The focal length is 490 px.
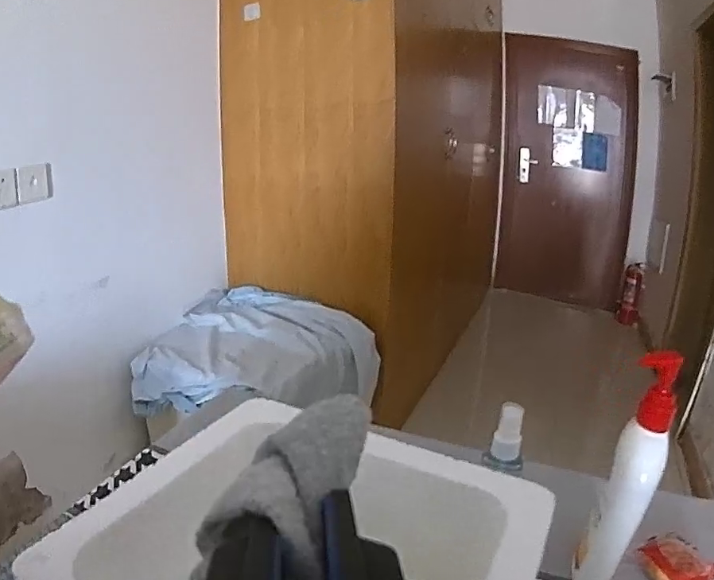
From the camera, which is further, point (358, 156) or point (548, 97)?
point (548, 97)

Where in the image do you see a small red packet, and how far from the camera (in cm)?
[680, 564], 29.6 cm

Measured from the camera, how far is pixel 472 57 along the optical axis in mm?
2226

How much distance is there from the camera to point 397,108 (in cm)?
130.2

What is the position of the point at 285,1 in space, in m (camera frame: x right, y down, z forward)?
(-0.187, -0.896, 1.294)

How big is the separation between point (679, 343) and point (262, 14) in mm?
2520

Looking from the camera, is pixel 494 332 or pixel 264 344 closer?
pixel 264 344

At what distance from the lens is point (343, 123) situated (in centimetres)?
134.6

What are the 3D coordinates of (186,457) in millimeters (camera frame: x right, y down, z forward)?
(-82, 80, 216)

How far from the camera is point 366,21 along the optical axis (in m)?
1.233

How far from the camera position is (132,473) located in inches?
16.67

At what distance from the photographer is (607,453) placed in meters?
1.707

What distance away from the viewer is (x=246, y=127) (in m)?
1.467

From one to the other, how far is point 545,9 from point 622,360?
101.19 inches

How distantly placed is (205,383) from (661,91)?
3523 millimetres

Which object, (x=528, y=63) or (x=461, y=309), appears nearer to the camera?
(x=461, y=309)

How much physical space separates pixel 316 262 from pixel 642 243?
113.28 inches

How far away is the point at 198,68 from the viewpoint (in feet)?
4.435

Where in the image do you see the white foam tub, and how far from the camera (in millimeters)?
[432, 519], 217 millimeters

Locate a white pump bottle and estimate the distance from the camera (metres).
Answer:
(631, 481), 0.276 metres
